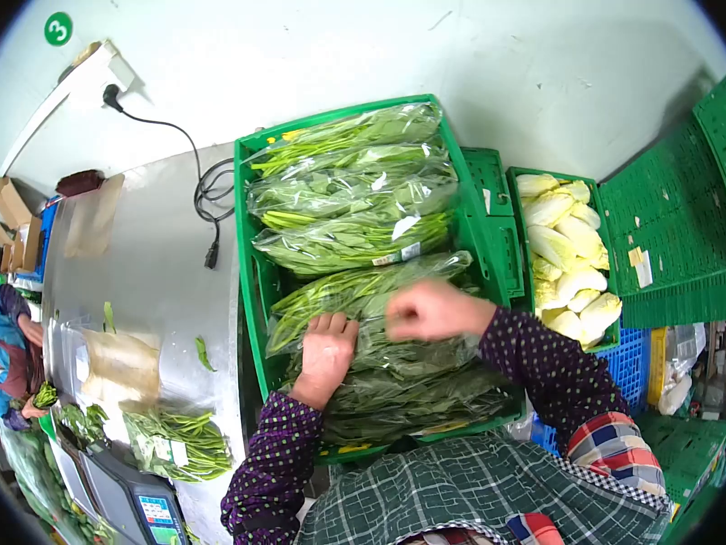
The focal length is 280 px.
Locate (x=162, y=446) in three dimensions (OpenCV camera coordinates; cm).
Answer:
(-44.0, 38.8, 40.3)

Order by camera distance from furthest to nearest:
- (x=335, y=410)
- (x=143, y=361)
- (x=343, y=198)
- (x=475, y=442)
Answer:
(x=143, y=361)
(x=343, y=198)
(x=335, y=410)
(x=475, y=442)

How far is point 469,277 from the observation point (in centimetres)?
50.7

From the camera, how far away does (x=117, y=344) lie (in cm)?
52.2

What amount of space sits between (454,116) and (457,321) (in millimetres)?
494

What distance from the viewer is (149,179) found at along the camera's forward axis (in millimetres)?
619

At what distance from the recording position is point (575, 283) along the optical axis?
0.692 meters

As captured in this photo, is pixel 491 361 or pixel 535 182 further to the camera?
pixel 535 182

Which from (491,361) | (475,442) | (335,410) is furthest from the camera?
(335,410)

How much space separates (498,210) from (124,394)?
1.090m

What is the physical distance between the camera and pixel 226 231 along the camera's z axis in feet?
1.872

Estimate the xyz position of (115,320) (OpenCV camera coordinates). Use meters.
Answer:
(-0.709, 0.144, 0.554)

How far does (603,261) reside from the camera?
70.2cm

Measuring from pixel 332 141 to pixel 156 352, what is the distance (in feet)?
2.083

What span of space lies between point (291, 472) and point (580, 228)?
972 mm

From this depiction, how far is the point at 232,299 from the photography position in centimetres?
50.4

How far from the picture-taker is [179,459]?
405mm

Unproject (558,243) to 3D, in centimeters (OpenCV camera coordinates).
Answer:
(56.7, -8.1, 66.3)

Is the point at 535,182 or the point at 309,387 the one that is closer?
the point at 309,387

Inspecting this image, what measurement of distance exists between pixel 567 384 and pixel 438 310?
7.94 inches

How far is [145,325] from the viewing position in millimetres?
544

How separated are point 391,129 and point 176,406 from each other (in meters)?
0.752
